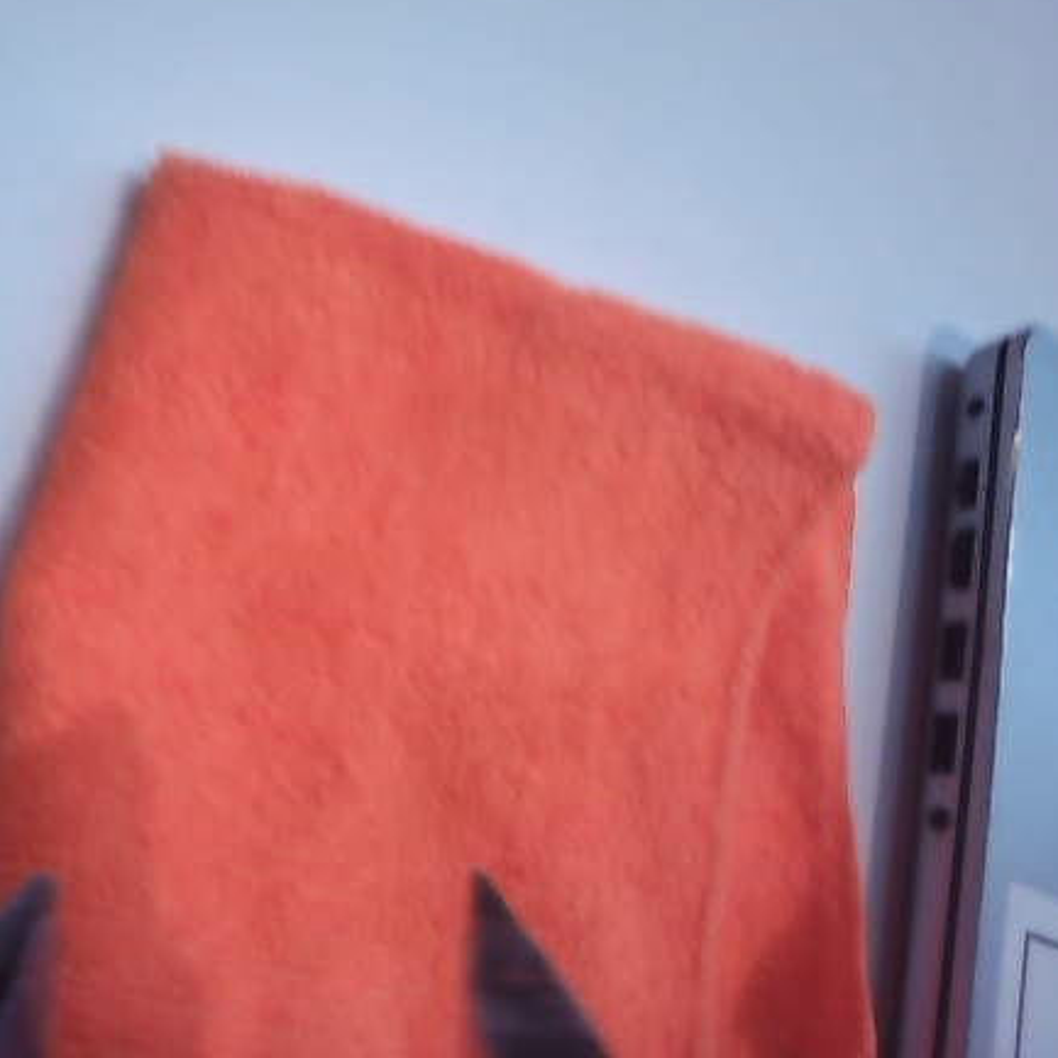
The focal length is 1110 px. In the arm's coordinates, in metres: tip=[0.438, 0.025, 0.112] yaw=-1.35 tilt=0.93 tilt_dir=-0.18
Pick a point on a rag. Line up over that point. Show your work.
Rag: pixel (421, 641)
Where the gripper would land: (101, 892)
Offset right in the image ≈ 0.051 m
Offset up in the image ≈ 0.038 m
Image right, in the arm's axes = (cos(yaw), sin(yaw)) = (cos(-1.35), sin(-1.35)) = (0.219, -0.976)
Image up, in the arm's axes = (-sin(yaw), cos(yaw)) = (0.976, 0.219)
Move = offset right × image right + offset up × image up = 0.051 × (0.219, -0.976) + 0.038 × (0.976, 0.219) = (0.048, -0.041) m
Target = tip + move = (0.438, 0.025) + (0.048, -0.041) = (0.486, -0.016) m
Distance to move = √(0.048² + (-0.041)²) = 0.063 m
Lined up to begin with (within 0.02 m)? 0.063 ≥ 0.02, so no
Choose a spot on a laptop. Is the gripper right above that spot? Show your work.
Laptop: pixel (1034, 692)
Where the gripper would land: (101, 892)
Offset right in the image ≈ 0.197 m
Offset up in the image ≈ 0.042 m
Image right, in the arm's axes = (cos(yaw), sin(yaw)) = (cos(-1.35), sin(-1.35)) = (0.219, -0.976)
Image up, in the arm's axes = (-sin(yaw), cos(yaw)) = (0.976, 0.219)
Move = offset right × image right + offset up × image up = 0.197 × (0.219, -0.976) + 0.042 × (0.976, 0.219) = (0.084, -0.183) m
Target = tip + move = (0.438, 0.025) + (0.084, -0.183) = (0.522, -0.158) m
Distance to move = √(0.084² + (-0.183)²) = 0.201 m
Lined up (within 0.02 m)? 0.201 ≥ 0.02, so no
